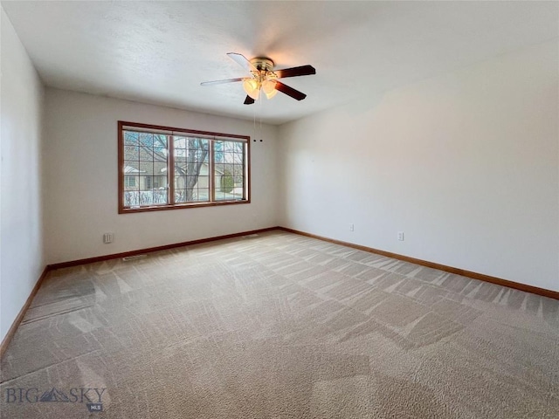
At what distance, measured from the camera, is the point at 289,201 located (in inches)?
226

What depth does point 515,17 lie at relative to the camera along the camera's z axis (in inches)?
80.9

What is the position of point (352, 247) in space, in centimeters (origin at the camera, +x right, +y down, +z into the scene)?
(130, 67, 439)

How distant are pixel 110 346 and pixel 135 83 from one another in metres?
3.12

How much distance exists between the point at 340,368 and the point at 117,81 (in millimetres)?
4003

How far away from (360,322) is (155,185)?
390 centimetres

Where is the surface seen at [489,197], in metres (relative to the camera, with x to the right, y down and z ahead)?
(2.44, -0.14, 2.86)

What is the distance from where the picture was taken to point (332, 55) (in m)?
2.63

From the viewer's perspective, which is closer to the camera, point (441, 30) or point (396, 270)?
point (441, 30)

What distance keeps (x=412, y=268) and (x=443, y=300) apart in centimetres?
92

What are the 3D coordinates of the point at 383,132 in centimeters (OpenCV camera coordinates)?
(161, -120, 385)

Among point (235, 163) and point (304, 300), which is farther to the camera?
point (235, 163)

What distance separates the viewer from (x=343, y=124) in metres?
4.41

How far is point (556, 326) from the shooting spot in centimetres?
203

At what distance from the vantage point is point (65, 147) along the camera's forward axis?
11.4 feet

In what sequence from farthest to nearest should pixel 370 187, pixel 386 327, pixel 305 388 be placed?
pixel 370 187 > pixel 386 327 > pixel 305 388

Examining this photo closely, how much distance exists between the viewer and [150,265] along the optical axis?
140 inches

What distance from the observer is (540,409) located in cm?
131

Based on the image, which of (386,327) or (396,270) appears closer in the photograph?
(386,327)

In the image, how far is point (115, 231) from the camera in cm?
392

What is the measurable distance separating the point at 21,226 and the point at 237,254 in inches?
99.4

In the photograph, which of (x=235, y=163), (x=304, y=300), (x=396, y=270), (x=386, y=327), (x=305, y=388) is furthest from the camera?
(x=235, y=163)

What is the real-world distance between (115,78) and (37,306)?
2.71 meters
